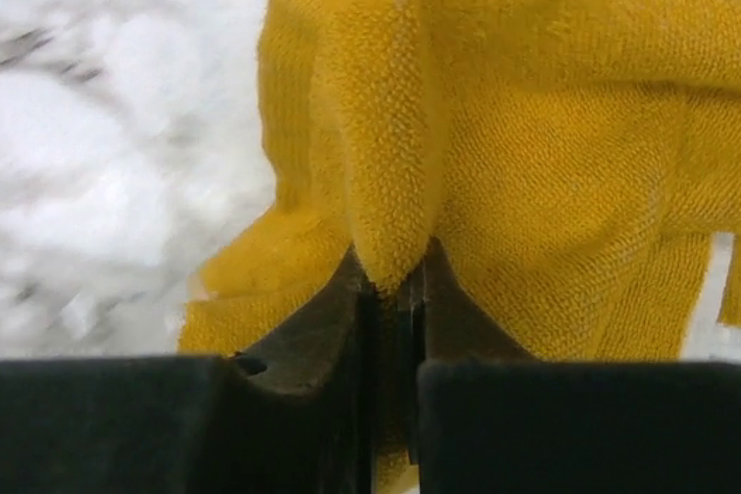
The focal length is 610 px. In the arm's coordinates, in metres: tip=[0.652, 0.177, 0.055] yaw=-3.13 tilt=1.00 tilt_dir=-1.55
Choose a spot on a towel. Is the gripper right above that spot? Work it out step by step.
Towel: at (610, 79)
Going straight down, the gripper lands at: (405, 247)
Gap right in the image ≈ 0.046 m
Gap up in the image ≈ 0.035 m
Image right, in the arm's axes = (cos(yaw), sin(yaw)) = (cos(-3.13), sin(-3.13)) = (-1.000, -0.012)
Image up, in the arm's axes = (-sin(yaw), cos(yaw)) = (0.012, -1.000)
Move = gap right × image right + gap up × image up = 0.046 × (-1.000, -0.012) + 0.035 × (0.012, -1.000) = (-0.046, -0.036) m
Goal = tip + move = (0.652, 0.177) + (-0.046, -0.036) = (0.606, 0.141) m
Length of the move = √((-0.046)² + (-0.036)²) = 0.058 m
Lined up (within 0.02 m)? 0.058 ≥ 0.02, so no
